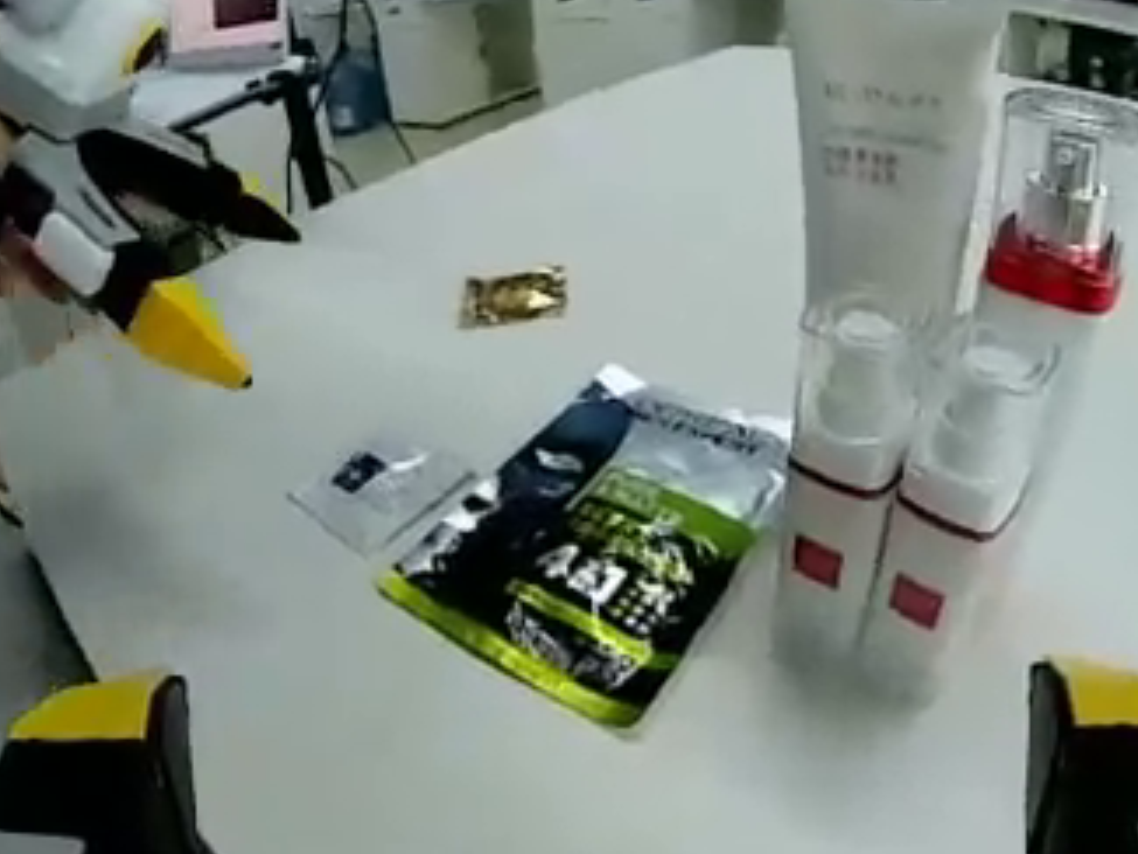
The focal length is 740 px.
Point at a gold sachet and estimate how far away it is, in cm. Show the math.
Location: (516, 299)
Edge pixels: (461, 305), (565, 291)
Size in the image = √((565 − 461)² + (305 − 291)²) = 105 px
True size ≈ 6.6 cm
Depth = focal length × true size / size in the image = 740 × 6.6 / 105 = 46.5 cm
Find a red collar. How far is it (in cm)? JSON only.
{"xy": [1055, 274], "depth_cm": 16.1}
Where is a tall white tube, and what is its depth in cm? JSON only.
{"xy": [891, 162], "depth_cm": 18.6}
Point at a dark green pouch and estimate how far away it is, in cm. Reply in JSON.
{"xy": [586, 544], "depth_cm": 27.0}
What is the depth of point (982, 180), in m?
0.181
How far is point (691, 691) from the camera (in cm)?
21.5
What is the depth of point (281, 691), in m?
0.224
